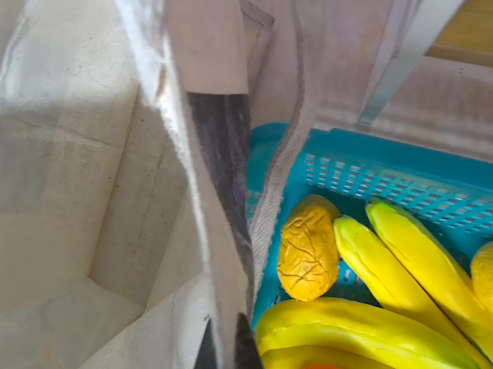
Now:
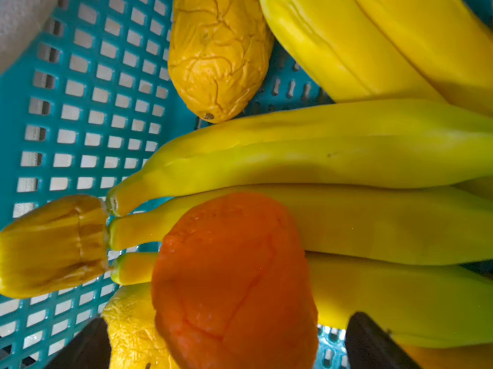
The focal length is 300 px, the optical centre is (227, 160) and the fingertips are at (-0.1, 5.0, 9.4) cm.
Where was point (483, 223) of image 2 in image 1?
out of view
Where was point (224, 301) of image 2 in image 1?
out of view
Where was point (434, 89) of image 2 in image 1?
[439, 309]
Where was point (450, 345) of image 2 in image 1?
out of view
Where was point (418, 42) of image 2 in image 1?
[429, 282]
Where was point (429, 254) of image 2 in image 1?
out of view
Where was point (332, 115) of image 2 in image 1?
[379, 321]
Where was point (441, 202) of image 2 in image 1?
out of view
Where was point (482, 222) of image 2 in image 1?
out of view
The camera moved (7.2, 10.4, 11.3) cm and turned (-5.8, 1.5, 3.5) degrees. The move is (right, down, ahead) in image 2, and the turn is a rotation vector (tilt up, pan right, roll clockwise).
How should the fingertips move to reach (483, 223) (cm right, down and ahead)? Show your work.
Same point in image 1: out of view, so can't triangulate
Depth ~ 9.9 cm
Right of the camera = (x - centre x) * depth / focal length = (483 - 227) * 9.9 / 300 = 8.4 cm
Down from the camera = (y - centre y) * depth / focal length = (223 - 160) * 9.9 / 300 = 2.1 cm
Offset = (right, down, depth) - fingertips = (8.4, 2.1, 9.9) - (-0.1, 5.0, 9.4) = (8.5, -2.9, 0.5) cm
Between the fingers? no
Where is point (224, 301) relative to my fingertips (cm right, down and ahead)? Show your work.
Same point in image 1: out of view, so can't triangulate
Depth ~ 9.3 cm
Right of the camera ~ -0.1 cm
Down from the camera ~ 4.1 cm
Offset = (right, down, depth) - fingertips = (-0.1, 4.1, 9.3) - (-0.1, 5.0, 9.4) = (0.0, -0.9, -0.1) cm
Between the fingers? yes
